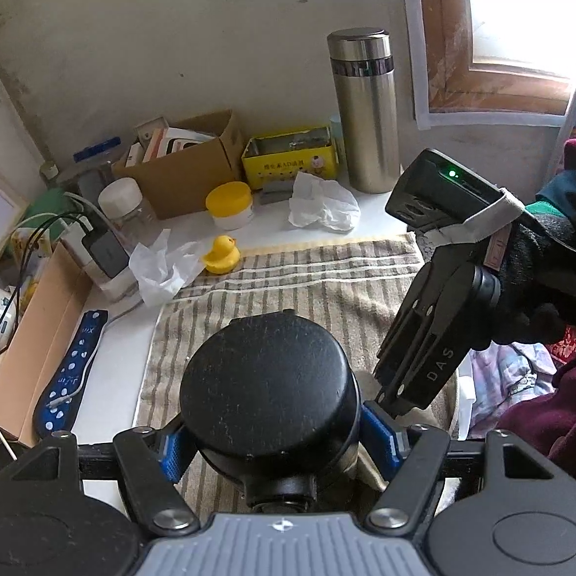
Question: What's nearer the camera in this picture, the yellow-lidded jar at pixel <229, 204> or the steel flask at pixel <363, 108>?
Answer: steel flask

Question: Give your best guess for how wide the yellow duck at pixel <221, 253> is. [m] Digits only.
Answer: 0.039

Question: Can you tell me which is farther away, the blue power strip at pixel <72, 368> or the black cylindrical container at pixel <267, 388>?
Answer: blue power strip

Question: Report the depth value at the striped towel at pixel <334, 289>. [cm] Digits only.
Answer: 40.5

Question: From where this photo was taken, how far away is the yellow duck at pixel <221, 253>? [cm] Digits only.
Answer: 45.2

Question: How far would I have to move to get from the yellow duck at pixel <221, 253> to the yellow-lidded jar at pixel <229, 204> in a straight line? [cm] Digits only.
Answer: 9.5

